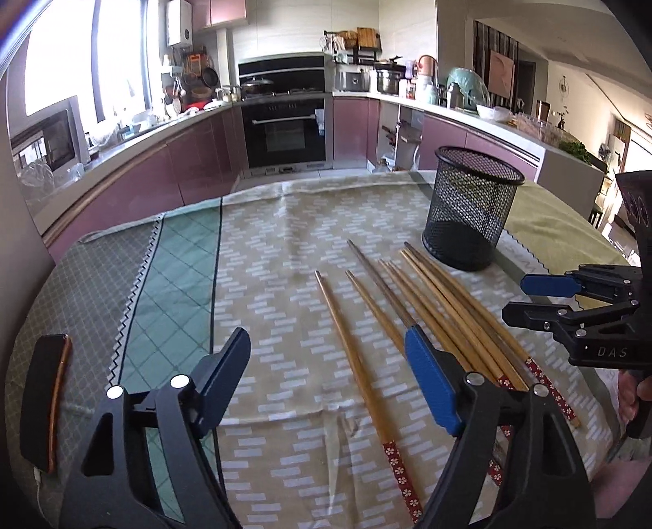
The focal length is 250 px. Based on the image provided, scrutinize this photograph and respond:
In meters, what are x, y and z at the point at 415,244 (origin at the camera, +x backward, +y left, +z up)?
(-0.243, -0.089, 0.019)

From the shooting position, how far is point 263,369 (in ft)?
0.48

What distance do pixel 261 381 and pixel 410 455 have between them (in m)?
0.10

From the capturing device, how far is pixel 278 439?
112mm

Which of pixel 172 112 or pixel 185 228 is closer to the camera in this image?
pixel 185 228

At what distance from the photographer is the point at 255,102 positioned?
1821 mm

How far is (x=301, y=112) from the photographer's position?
1.96 metres

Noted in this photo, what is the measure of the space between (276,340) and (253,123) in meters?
2.30

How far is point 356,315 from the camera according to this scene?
18.0 centimetres

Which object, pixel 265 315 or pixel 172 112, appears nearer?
pixel 265 315

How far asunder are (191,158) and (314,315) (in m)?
1.25

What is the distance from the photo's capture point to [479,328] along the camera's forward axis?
0.530 ft

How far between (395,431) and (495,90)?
4027mm

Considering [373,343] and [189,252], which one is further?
[189,252]

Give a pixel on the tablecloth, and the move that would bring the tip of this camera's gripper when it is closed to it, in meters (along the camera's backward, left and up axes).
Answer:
(277, 252), offset (-0.102, 0.047, 0.045)

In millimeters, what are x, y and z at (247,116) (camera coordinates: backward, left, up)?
(-1891, 717, 1312)

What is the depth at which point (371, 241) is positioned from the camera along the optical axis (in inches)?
9.73

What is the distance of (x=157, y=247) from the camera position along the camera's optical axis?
0.24 meters
